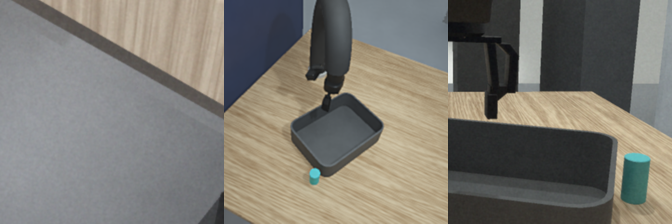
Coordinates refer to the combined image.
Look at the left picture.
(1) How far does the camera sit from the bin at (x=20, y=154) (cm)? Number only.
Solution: 23.7
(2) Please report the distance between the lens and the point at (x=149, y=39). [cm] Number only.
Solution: 22.3
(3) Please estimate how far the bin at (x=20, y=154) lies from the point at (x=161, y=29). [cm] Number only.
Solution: 12.6
